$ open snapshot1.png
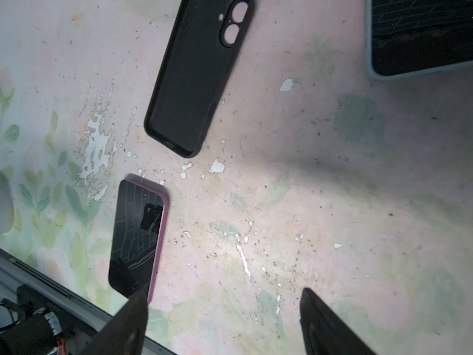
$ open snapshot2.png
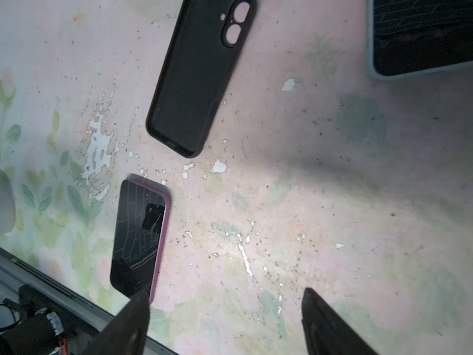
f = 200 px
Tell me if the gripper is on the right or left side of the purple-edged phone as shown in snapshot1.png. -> Right
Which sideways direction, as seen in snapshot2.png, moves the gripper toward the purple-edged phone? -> Left
